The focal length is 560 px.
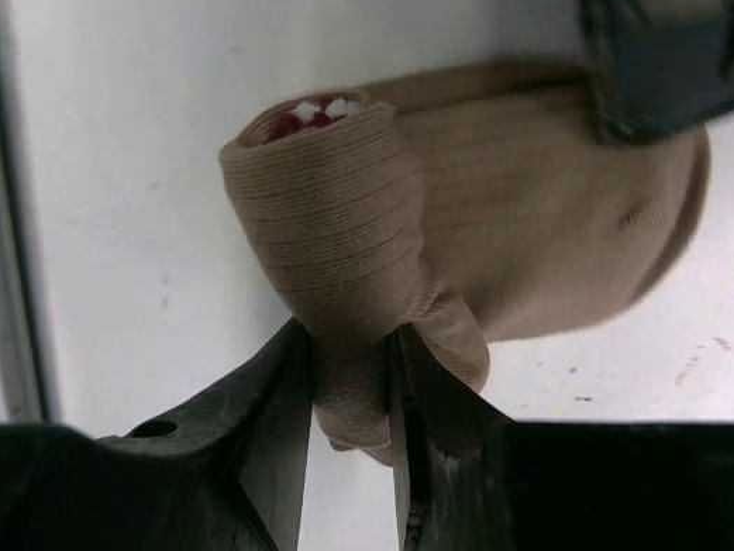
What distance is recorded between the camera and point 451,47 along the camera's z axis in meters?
0.133

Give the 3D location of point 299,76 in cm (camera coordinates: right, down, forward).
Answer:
(-1.7, -4.8, 13.3)

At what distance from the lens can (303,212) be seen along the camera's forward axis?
0.379ft

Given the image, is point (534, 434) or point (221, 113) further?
point (221, 113)

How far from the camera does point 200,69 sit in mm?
130

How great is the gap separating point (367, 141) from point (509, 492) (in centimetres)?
9.4

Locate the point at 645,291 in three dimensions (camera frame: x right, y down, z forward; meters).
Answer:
(0.084, 0.005, 0.167)

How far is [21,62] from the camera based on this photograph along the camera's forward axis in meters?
0.125

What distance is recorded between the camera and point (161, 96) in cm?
13.2

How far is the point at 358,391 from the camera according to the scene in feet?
0.444

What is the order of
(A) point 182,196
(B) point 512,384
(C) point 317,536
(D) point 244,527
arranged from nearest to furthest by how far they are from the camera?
1. (D) point 244,527
2. (A) point 182,196
3. (B) point 512,384
4. (C) point 317,536

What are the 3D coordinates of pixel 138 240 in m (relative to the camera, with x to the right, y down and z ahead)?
(-0.063, -0.010, 0.153)

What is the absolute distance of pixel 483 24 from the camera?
0.429ft

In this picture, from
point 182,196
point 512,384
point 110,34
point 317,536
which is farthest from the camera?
point 317,536

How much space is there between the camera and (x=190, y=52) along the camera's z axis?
128 mm

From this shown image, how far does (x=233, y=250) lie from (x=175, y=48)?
5.5cm

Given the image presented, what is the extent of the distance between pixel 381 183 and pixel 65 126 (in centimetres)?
8.0

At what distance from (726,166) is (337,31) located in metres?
0.118

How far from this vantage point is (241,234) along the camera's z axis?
155mm

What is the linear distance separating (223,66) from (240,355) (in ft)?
0.292

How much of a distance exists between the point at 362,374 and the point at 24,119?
10.3cm

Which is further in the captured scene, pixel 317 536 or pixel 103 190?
pixel 317 536

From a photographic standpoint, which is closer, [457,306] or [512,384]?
[457,306]
